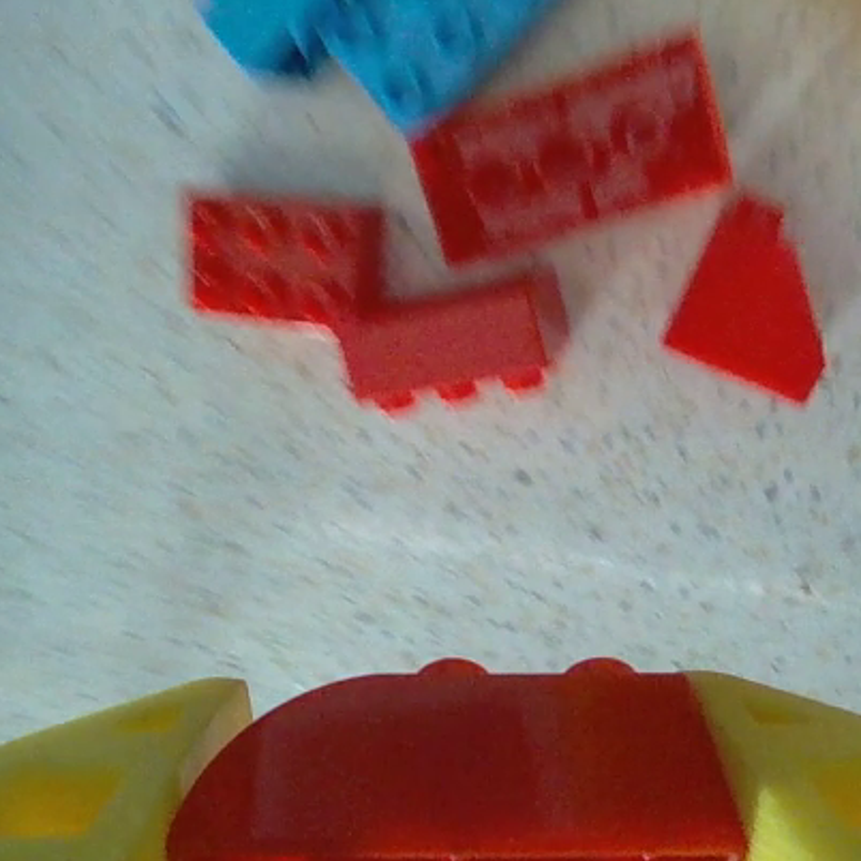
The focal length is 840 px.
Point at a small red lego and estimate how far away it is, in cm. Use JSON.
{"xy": [519, 172], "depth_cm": 18.1}
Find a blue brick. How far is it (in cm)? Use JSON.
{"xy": [266, 11], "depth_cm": 17.8}
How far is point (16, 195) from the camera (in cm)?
25.0
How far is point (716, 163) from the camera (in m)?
0.168
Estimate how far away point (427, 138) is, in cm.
18.5
